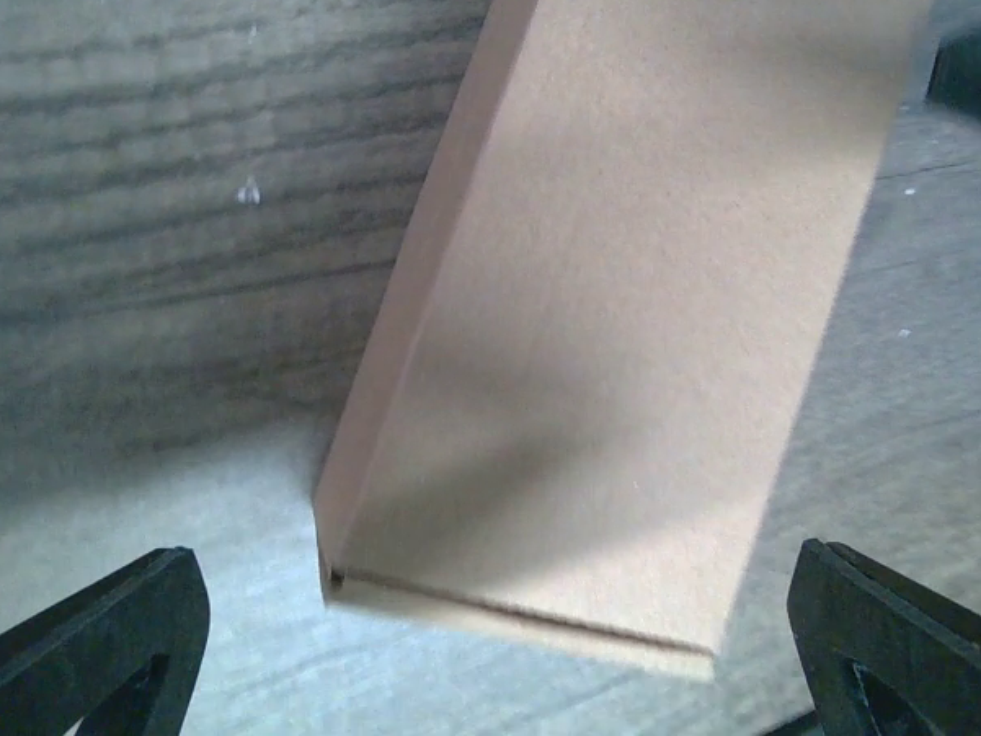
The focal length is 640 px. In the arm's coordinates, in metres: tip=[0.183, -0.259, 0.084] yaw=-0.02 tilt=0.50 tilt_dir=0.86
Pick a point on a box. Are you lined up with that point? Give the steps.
Box: at (550, 467)
Spot straight below the gripper: (451, 527)
Offset right in the image: about 0.021 m
Offset up in the image: about 0.010 m
Image right, in the arm's axes = (cos(yaw), sin(yaw)) = (cos(-0.02), sin(-0.02)) = (1.000, -0.020)
Image up, in the arm's axes = (-sin(yaw), cos(yaw)) = (0.020, 1.000)
Move = offset right * image right + offset up * image up = 0.021 * (1.000, -0.020) + 0.010 * (0.020, 1.000) = (0.021, 0.010) m
New position = tip + move = (0.183, -0.259) + (0.021, 0.010) = (0.204, -0.249) m
Distance to move = sqrt(0.021^2 + 0.010^2) = 0.023 m
Lined up (within 0.02 m)? 0.023 >= 0.02, so no
